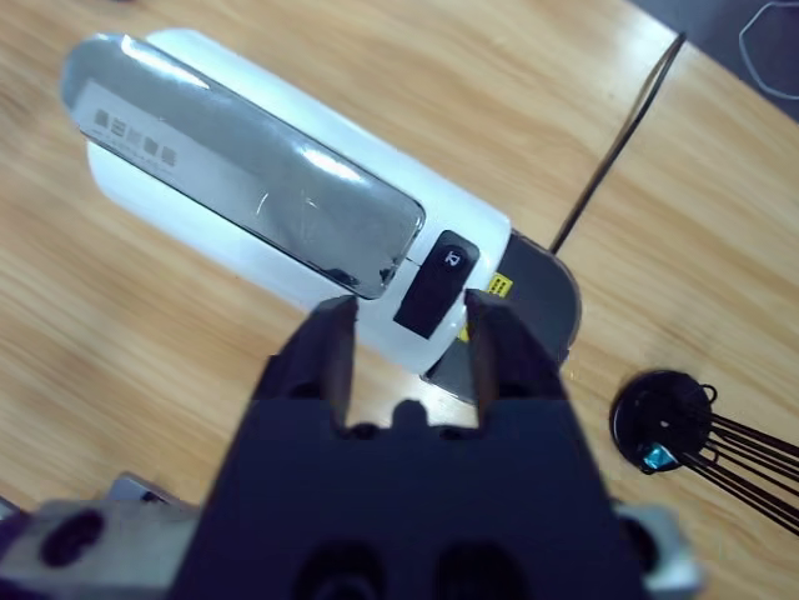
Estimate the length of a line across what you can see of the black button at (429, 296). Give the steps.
True size ≈ 4.7 cm
Edge pixels: (410, 329), (464, 240)
Size in pixels = √((464 − 410)² + (329 − 240)²) = 104 px
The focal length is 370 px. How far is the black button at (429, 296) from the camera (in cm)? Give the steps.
Depth = focal length × true size / size in pixels = 370 × 4.7 / 104 = 16.7 cm
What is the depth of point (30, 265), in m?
0.37
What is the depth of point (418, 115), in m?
0.37
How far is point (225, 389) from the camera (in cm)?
38.6
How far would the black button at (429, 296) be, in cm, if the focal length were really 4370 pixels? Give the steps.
Depth = focal length × true size / size in pixels = 4370 × 4.7 / 104 = 197.5 cm
